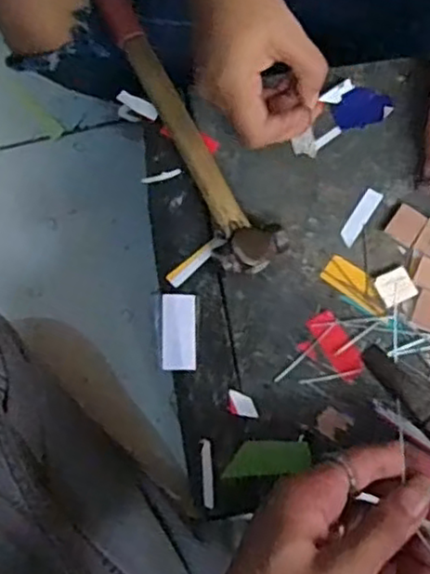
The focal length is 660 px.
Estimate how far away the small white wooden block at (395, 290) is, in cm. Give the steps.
Endpoints: (378, 296), (410, 277)
Actual size ≈ 2.3 cm
Size in pixels = sqrt((410 - 378)^2 + (296 - 277)^2) = 37 px
Depth = focal length * actual size / size in pixels = 660 * 2.3 / 37 = 41.0 cm
